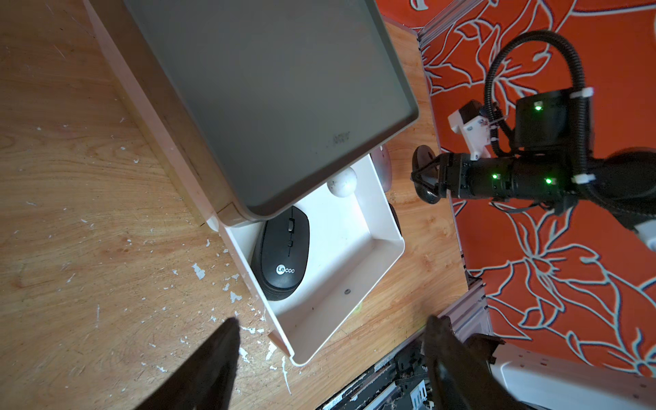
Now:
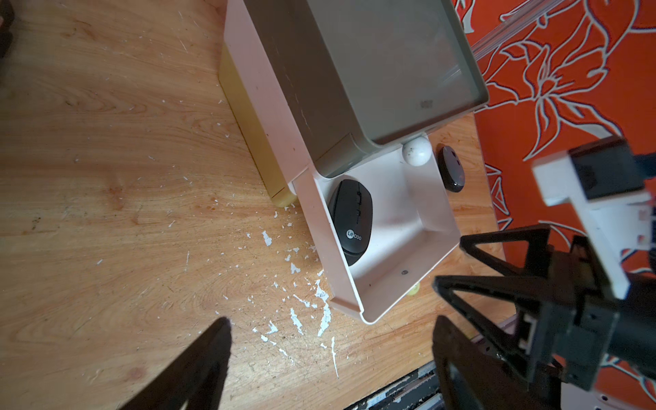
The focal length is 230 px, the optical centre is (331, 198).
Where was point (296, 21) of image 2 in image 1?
[147, 62]
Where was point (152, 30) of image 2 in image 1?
[7, 33]
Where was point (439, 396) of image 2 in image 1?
[395, 383]
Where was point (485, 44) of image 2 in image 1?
[440, 22]
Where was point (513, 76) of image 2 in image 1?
[467, 57]
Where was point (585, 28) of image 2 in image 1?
[532, 8]
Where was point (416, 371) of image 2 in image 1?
[372, 367]
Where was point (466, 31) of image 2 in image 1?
[420, 9]
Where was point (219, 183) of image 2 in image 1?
[132, 219]
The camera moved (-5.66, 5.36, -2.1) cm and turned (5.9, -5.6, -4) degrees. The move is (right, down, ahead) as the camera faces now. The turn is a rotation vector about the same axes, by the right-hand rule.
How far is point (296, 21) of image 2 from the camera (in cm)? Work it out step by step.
In image 1: (147, 62)
Lens distortion: small, but non-square pixels can throw off triangulation
Estimated depth ~ 15.8 cm
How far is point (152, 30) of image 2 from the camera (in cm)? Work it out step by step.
In image 1: (7, 33)
Lens distortion: small, but non-square pixels can throw off triangulation
Estimated depth ~ 29.3 cm
